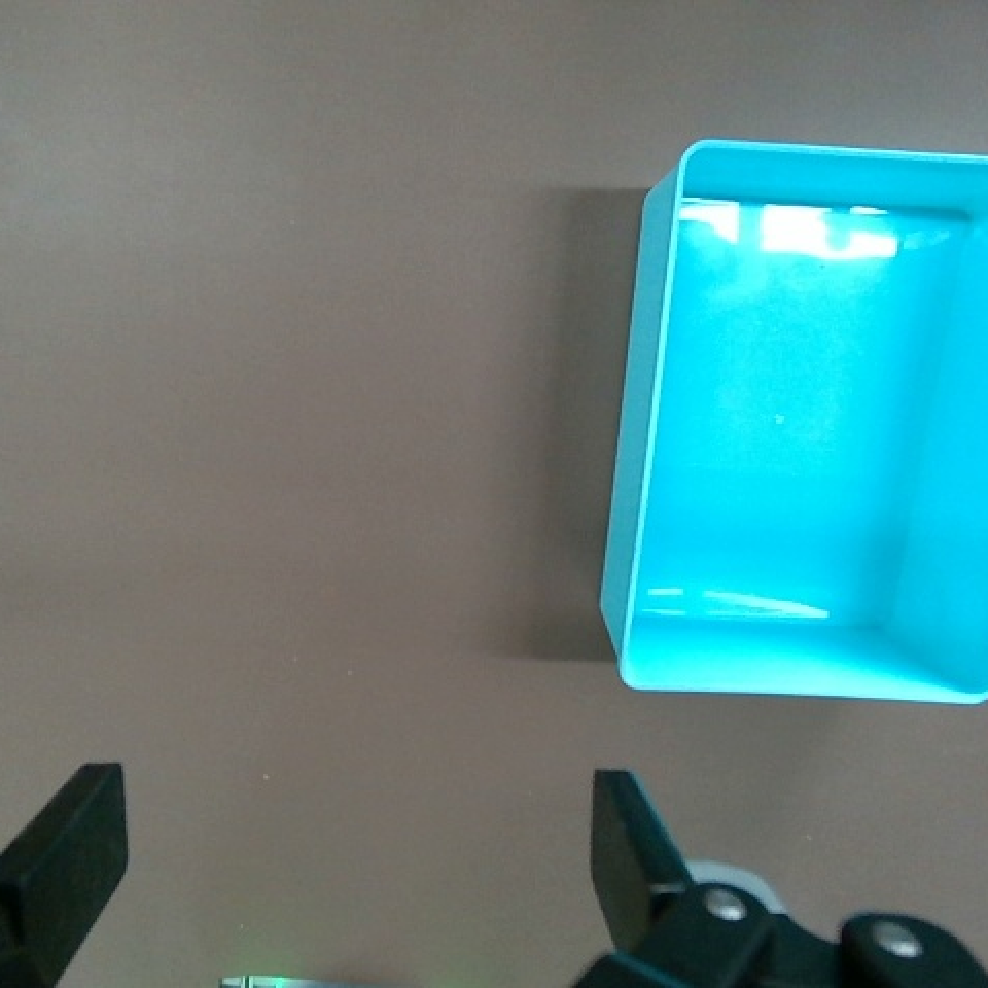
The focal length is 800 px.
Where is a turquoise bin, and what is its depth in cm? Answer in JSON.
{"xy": [851, 340], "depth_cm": 53.9}
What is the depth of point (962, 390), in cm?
52.0
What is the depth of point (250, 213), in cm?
52.5
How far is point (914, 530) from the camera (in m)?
0.559
